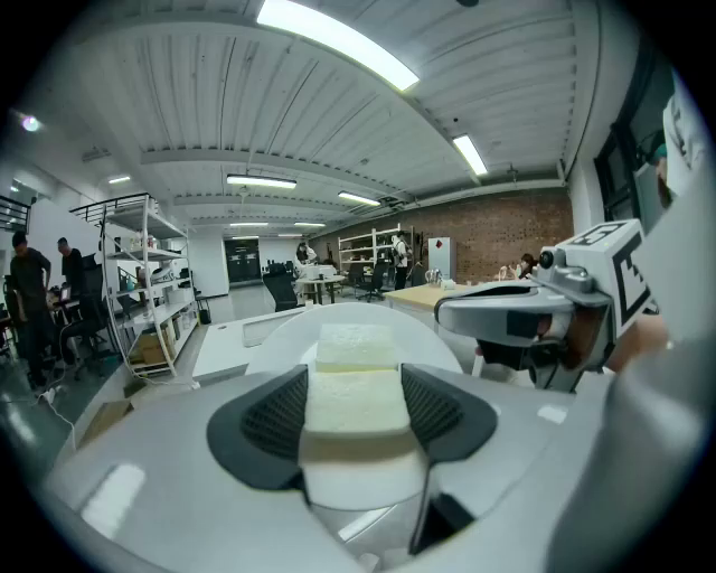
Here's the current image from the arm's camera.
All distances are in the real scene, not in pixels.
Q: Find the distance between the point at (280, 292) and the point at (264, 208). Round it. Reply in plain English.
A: About 3.6 m apart.
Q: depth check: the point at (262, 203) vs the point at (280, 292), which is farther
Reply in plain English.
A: The point at (262, 203) is farther.
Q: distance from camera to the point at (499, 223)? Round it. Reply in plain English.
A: 2.6 m or so.
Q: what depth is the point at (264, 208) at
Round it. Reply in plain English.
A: Its depth is about 4.2 m.
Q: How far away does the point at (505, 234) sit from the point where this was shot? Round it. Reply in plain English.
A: I'd estimate 2.6 m.
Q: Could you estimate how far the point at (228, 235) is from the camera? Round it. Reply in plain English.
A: 4.5 m, roughly.
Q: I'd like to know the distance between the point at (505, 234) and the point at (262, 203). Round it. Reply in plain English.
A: 5.2 m
